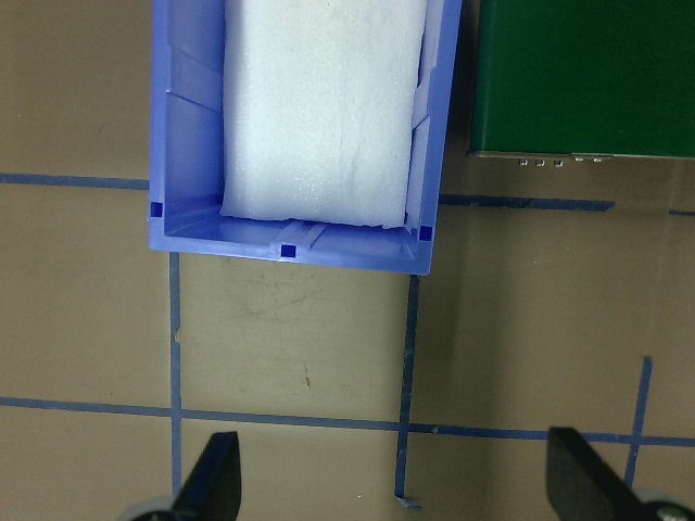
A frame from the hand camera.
What's the straight distance from the surface at (x=30, y=191) over to the surface at (x=86, y=481)? Tell me briefly.
The Euclidean distance from the surface at (x=30, y=191) to the surface at (x=86, y=481) measures 12.4 inches.
What's the straight distance from the surface at (x=125, y=70) over to the surface at (x=256, y=148)? Tell me briefly.
The Euclidean distance from the surface at (x=125, y=70) to the surface at (x=256, y=148) measures 6.0 inches.
What's the straight distance from the surface at (x=635, y=371) over to the surface at (x=516, y=470)? Tell me briefly.
The Euclidean distance from the surface at (x=635, y=371) to the surface at (x=516, y=470) measures 6.2 inches.
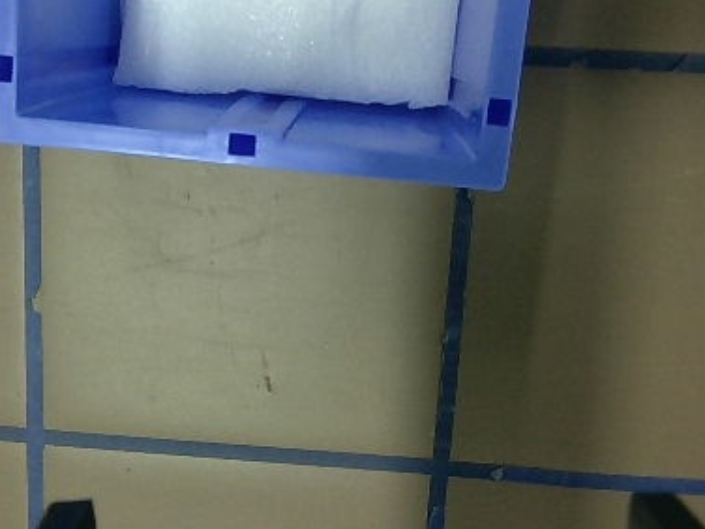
What's the straight distance from the surface at (x=38, y=235) over to the surface at (x=6, y=340)? Tell me briefly.
The Euclidean distance from the surface at (x=38, y=235) to the surface at (x=6, y=340) measures 2.7 inches.
What's the straight distance from the surface at (x=552, y=423) over to the surface at (x=681, y=242)? Tell me briefly.
The Euclidean distance from the surface at (x=552, y=423) to the surface at (x=681, y=242) measures 4.8 inches.
What's the straight distance from the surface at (x=295, y=362) over to the surface at (x=246, y=25)? Tell me briefly.
The Euclidean distance from the surface at (x=295, y=362) to the surface at (x=246, y=25) measures 7.6 inches.
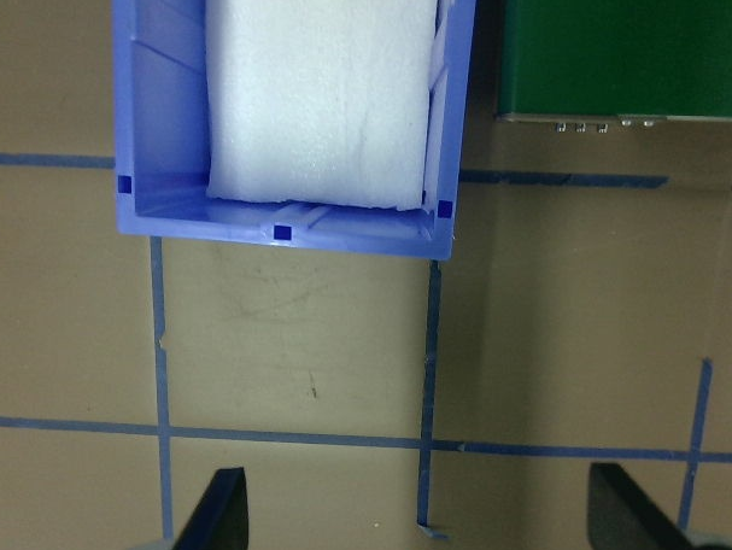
What's the straight distance from the surface at (x=162, y=128) over to the surface at (x=662, y=249)? Tell me briefly.
The Euclidean distance from the surface at (x=162, y=128) to the surface at (x=662, y=249) measures 15.7 inches.
What's the straight distance from the surface at (x=50, y=290) over to the surface at (x=697, y=446)? Tell me briefly.
The Euclidean distance from the surface at (x=50, y=290) to the surface at (x=697, y=446) measures 23.2 inches.
What's the straight distance from the surface at (x=373, y=195) over to the surface at (x=167, y=264)? Tell me briefly.
The Euclidean distance from the surface at (x=373, y=195) to the surface at (x=167, y=264) measures 7.5 inches.
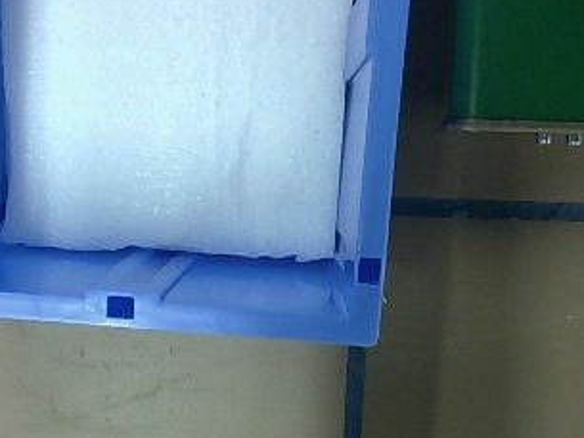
What's the straight distance from the surface at (x=565, y=83) over to the surface at (x=544, y=104)? Tell me briefly.
The Euclidean distance from the surface at (x=565, y=83) to the surface at (x=544, y=104) measures 0.5 inches.
What's the straight distance from the surface at (x=313, y=249) over to the surface at (x=525, y=423)? Tell me briefly.
The Euclidean distance from the surface at (x=313, y=249) to the surface at (x=525, y=423) measures 6.3 inches.
What's the straight distance from the surface at (x=347, y=287) over to the surface at (x=29, y=79)? Tell me briefly.
The Euclidean distance from the surface at (x=347, y=287) to the surface at (x=29, y=79) measures 7.7 inches.
